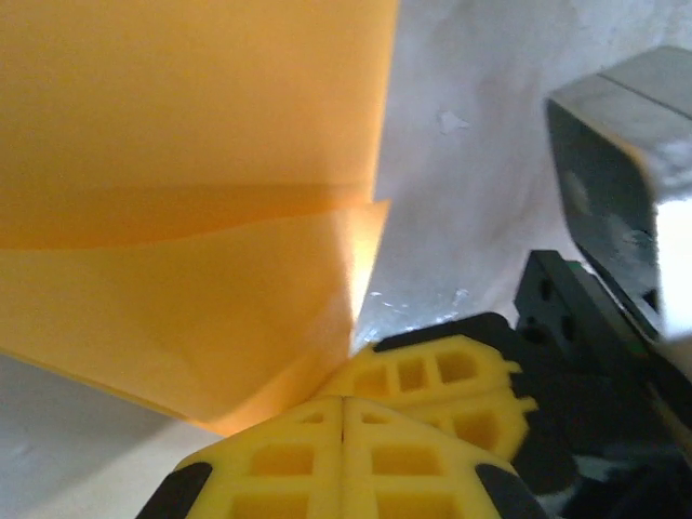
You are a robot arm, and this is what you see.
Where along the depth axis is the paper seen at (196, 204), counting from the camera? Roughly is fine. Its depth is about 8 centimeters.
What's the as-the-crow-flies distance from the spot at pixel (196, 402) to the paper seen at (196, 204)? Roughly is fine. roughly 4 centimeters
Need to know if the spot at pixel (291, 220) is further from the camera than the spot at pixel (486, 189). No.
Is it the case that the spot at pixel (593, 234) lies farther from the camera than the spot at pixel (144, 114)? Yes.
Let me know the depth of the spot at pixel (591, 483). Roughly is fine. Close to 9 centimeters.
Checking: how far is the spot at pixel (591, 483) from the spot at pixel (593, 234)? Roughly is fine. Roughly 5 centimeters.
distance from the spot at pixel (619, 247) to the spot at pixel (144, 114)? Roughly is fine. 9 centimeters
